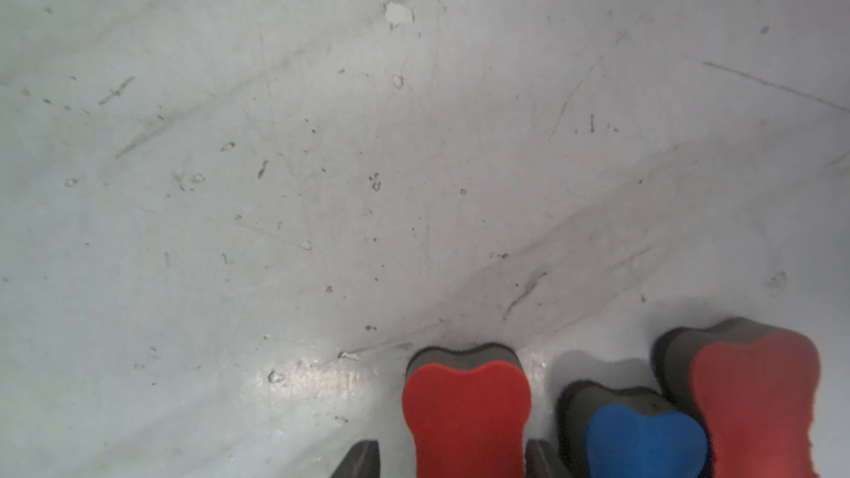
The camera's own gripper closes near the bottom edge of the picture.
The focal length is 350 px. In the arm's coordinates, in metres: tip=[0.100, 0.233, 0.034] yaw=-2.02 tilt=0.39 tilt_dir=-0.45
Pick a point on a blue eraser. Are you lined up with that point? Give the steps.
Blue eraser: at (641, 462)
Where the gripper would land: (453, 459)
Error right in the image ≈ 0.051 m
Error up in the image ≈ 0.000 m
Image right, in the arm's axes = (cos(yaw), sin(yaw)) = (cos(-2.02), sin(-2.02)) = (-0.434, -0.901)
Image up, in the arm's axes = (-sin(yaw), cos(yaw)) = (0.901, -0.434)
Move = error right × image right + error up × image up = 0.051 × (-0.434, -0.901) + 0.000 × (0.901, -0.434) = (-0.022, -0.046) m
Target = tip + move = (0.100, 0.233) + (-0.022, -0.046) = (0.078, 0.187) m
Distance to move = √((-0.022)² + (-0.046)²) = 0.051 m
Lined up (within 0.02 m)? 0.051 ≥ 0.02, so no
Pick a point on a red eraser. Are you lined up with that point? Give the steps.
Red eraser: at (468, 408)
Where the gripper would land: (453, 459)
Error right in the image ≈ 0.004 m
Error up in the image ≈ 0.012 m
Image right, in the arm's axes = (cos(yaw), sin(yaw)) = (cos(-2.02), sin(-2.02)) = (-0.434, -0.901)
Image up, in the arm's axes = (-sin(yaw), cos(yaw)) = (0.901, -0.434)
Move = error right × image right + error up × image up = 0.004 × (-0.434, -0.901) + 0.012 × (0.901, -0.434) = (0.009, -0.009) m
Target = tip + move = (0.100, 0.233) + (0.009, -0.009) = (0.109, 0.224) m
Distance to move = √(0.009² + (-0.009)²) = 0.013 m
Lined up (within 0.02 m)? 0.013 < 0.02, so yes
